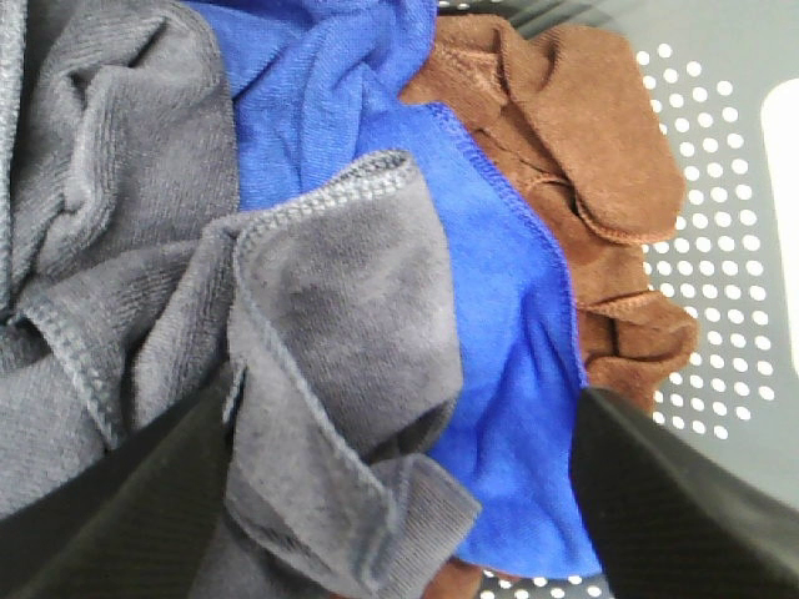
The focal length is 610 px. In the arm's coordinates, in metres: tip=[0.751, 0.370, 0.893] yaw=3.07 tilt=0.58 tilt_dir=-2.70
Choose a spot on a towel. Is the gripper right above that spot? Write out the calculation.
Towel: at (325, 312)
Going straight down, the gripper lands at: (283, 365)
Gap right in the image ≈ 0.013 m
Gap up in the image ≈ 0.014 m
Image right, in the arm's axes = (cos(yaw), sin(yaw)) = (cos(3.07), sin(3.07)) = (-0.997, 0.072)
Image up, in the arm's axes = (-sin(yaw), cos(yaw)) = (-0.072, -0.997)
Move = gap right × image right + gap up × image up = 0.013 × (-0.997, 0.072) + 0.014 × (-0.072, -0.997) = (-0.014, -0.013) m
Target = tip + move = (0.751, 0.370) + (-0.014, -0.013) = (0.737, 0.357) m
Distance to move = √((-0.014)² + (-0.013)²) = 0.019 m
Lined up (within 0.02 m)? 0.019 < 0.02, so yes
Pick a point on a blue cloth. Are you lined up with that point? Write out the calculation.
Blue cloth: at (499, 312)
Going straight down, the gripper lands at: (283, 365)
Gap right in the image ≈ 0.111 m
Gap up in the image ≈ 0.002 m
Image right, in the arm's axes = (cos(yaw), sin(yaw)) = (cos(3.07), sin(3.07)) = (-0.997, 0.072)
Image up, in the arm's axes = (-sin(yaw), cos(yaw)) = (-0.072, -0.997)
Move = gap right × image right + gap up × image up = 0.111 × (-0.997, 0.072) + 0.002 × (-0.072, -0.997) = (-0.111, 0.006) m
Target = tip + move = (0.751, 0.370) + (-0.111, 0.006) = (0.640, 0.376) m
Distance to move = √((-0.111)² + 0.006²) = 0.111 m
Lined up (within 0.02 m)? 0.111 ≥ 0.02, so no
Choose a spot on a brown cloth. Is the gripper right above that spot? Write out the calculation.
Brown cloth: at (574, 136)
Going straight down, the gripper lands at: (283, 365)
Gap right in the image ≈ 0.132 m
Gap up in the image ≈ 0.076 m
Image right, in the arm's axes = (cos(yaw), sin(yaw)) = (cos(3.07), sin(3.07)) = (-0.997, 0.072)
Image up, in the arm's axes = (-sin(yaw), cos(yaw)) = (-0.072, -0.997)
Move = gap right × image right + gap up × image up = 0.132 × (-0.997, 0.072) + 0.076 × (-0.072, -0.997) = (-0.137, -0.066) m
Target = tip + move = (0.751, 0.370) + (-0.137, -0.066) = (0.614, 0.304) m
Distance to move = √((-0.137)² + (-0.066)²) = 0.152 m
Lined up (within 0.02 m)? 0.152 ≥ 0.02, so no
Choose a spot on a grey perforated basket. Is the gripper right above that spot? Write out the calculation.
Grey perforated basket: at (725, 124)
Going straight down, the gripper lands at: (283, 365)
Gap right in the image ≈ 0.176 m
Gap up in the image ≈ 0.080 m
Image right, in the arm's axes = (cos(yaw), sin(yaw)) = (cos(3.07), sin(3.07)) = (-0.997, 0.072)
Image up, in the arm's axes = (-sin(yaw), cos(yaw)) = (-0.072, -0.997)
Move = gap right × image right + gap up × image up = 0.176 × (-0.997, 0.072) + 0.080 × (-0.072, -0.997) = (-0.181, -0.067) m
Target = tip + move = (0.751, 0.370) + (-0.181, -0.067) = (0.570, 0.303) m
Distance to move = √((-0.181)² + (-0.067)²) = 0.193 m
Lined up (within 0.02 m)? 0.193 ≥ 0.02, so no
